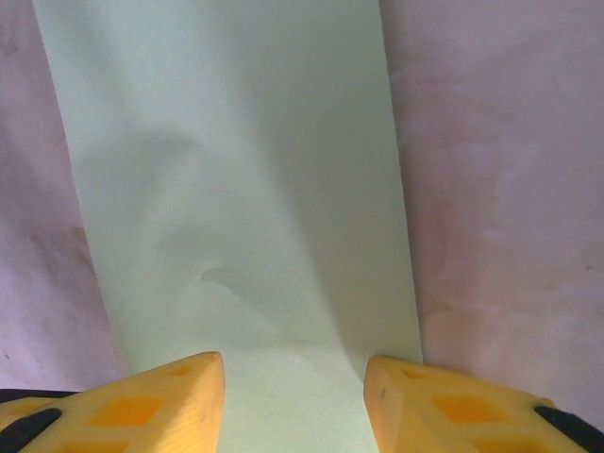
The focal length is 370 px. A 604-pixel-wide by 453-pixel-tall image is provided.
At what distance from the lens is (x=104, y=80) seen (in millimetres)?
109

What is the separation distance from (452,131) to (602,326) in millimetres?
43

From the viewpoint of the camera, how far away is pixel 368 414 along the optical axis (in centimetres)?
8.9

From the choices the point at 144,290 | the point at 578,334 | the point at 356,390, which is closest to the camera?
the point at 578,334

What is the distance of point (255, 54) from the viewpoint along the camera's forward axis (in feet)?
0.270

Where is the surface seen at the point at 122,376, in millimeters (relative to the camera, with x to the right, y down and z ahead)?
(-76, 61, 155)

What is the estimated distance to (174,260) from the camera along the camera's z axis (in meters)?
0.113

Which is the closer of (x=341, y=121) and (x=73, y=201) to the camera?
(x=341, y=121)

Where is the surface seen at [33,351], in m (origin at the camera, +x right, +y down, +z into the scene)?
(-0.145, 0.065, 0.198)

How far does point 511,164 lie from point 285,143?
46mm

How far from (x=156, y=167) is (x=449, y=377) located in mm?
92

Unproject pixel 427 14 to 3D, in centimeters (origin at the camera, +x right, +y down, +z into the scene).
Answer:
(2.2, -3.8, 6.4)

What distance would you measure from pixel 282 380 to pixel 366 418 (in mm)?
25

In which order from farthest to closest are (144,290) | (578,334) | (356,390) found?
(144,290) → (356,390) → (578,334)

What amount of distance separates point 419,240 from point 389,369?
3.0 cm

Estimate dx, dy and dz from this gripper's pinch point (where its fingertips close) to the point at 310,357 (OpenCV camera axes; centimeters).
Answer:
(0.2, -0.2, 0.4)

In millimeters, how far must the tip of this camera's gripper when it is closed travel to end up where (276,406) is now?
24

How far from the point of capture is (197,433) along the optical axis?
7.2cm

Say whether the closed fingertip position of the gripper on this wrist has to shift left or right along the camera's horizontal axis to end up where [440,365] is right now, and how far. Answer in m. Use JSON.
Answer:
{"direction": "right", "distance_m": 0.030}

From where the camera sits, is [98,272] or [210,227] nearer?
[210,227]

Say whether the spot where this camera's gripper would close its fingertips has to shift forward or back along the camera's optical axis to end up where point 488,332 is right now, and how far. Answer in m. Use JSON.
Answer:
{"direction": "back", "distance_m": 0.020}

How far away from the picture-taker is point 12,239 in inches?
6.77

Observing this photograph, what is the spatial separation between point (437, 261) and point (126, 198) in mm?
95

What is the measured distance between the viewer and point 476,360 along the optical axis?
0.077 meters

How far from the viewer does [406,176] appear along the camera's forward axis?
7.3cm

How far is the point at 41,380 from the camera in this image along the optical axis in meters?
0.204

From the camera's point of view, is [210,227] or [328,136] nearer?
[328,136]
